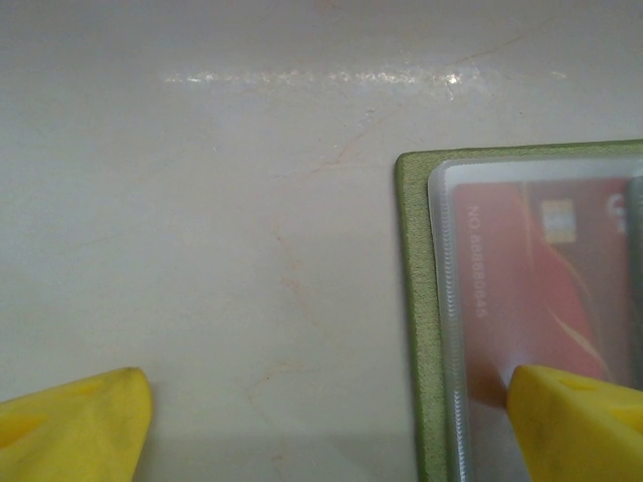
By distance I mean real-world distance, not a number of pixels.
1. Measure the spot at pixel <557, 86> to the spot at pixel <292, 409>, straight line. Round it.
Roughly 0.11 metres.
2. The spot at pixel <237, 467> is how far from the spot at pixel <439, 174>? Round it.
That's roughly 0.09 metres.
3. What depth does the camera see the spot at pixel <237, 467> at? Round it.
Somewhere near 0.10 metres.
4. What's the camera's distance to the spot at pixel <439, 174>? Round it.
It's 0.11 metres away.
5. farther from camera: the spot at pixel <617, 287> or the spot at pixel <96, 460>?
The spot at pixel <617, 287> sits farther back.
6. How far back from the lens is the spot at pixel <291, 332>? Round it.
I'd estimate 0.10 metres.
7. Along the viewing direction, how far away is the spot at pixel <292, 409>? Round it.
It's roughly 0.10 metres from the lens.
